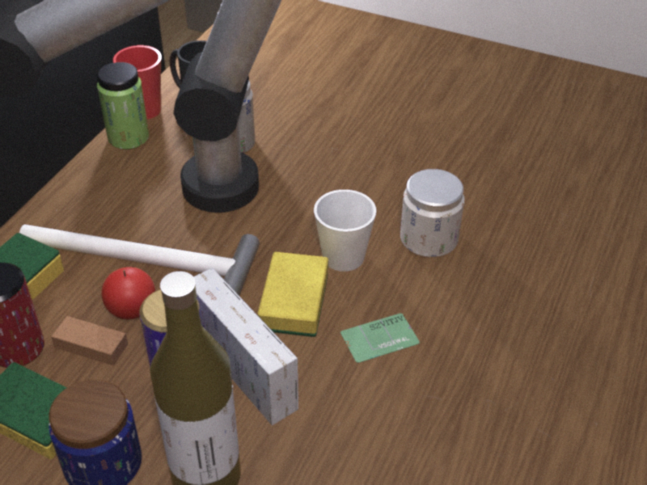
Distance, the hammer at (154, 254) to the jar at (122, 105) (meters)? Format: JSON
Answer:
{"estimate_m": 0.27}
How far does the camera sit from the hammer at (154, 254) (meters)? Format: JSON
Answer:
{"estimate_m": 1.22}
Guess how far the spot at pixel (245, 177) is from the lens. Answer in meters. Format: JSON
Answer:
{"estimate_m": 1.32}
Which of the two, the bottle at (194, 393) or the jar at (122, 105), is further from the camera? Format: JSON
Answer:
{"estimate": "jar"}
Tell me the distance from the camera to the sponge at (27, 407). Answer in meters. Format: JSON
Answer:
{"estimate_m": 1.03}
How much distance lies between the bottle at (194, 393) and the spot at pixel (234, 20), point to point (meters)? Format: JSON
Answer:
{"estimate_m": 0.49}
How far are the sponge at (27, 407) and the spot at pixel (425, 220) from each other (meters)? Format: JSON
Answer:
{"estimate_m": 0.54}
If I'm looking through this camera, how far away is the spot at pixel (496, 139) (meters)? Format: JSON
Answer:
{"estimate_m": 1.44}
